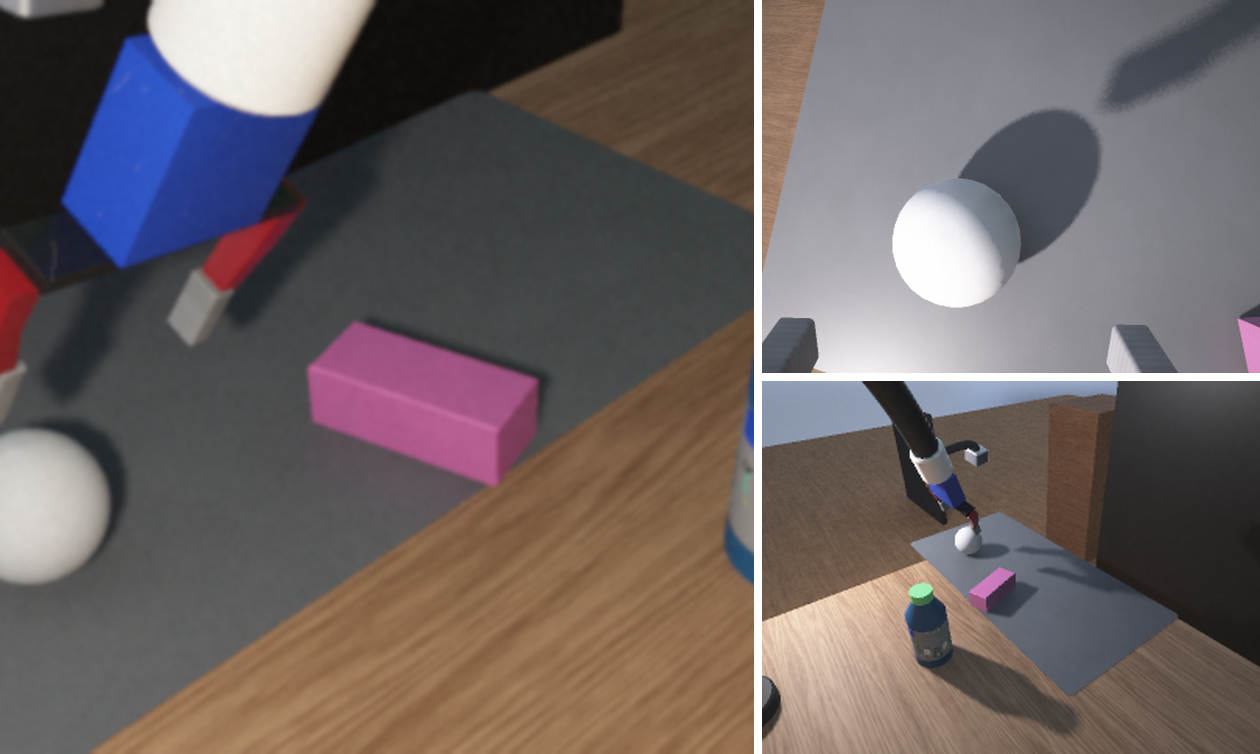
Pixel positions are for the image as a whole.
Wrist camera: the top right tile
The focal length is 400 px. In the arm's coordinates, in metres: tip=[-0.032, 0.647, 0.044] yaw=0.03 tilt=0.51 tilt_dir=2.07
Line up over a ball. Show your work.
Ball: pixel (956, 243)
Going straight down, the gripper lands at: (1009, 297)
Offset right in the picture ≈ -0.012 m
Offset up in the picture ≈ 0.026 m
Picture right, in the arm's axes = (cos(yaw), sin(yaw)) = (cos(0.03), sin(0.03)) = (1.000, 0.030)
Picture up, in the arm's axes = (-sin(yaw), cos(yaw)) = (-0.030, 1.000)
Move = offset right · picture right + offset up · picture up = -0.012 · (1.000, 0.030) + 0.026 · (-0.030, 1.000) = (-0.013, 0.026) m
New position = tip + move = (-0.032, 0.647) + (-0.013, 0.026) = (-0.045, 0.673) m
Distance to move = √((-0.013)² + 0.026²) = 0.029 m
Lined up already (within 0.02 m)? 0.029 ≥ 0.02, so no
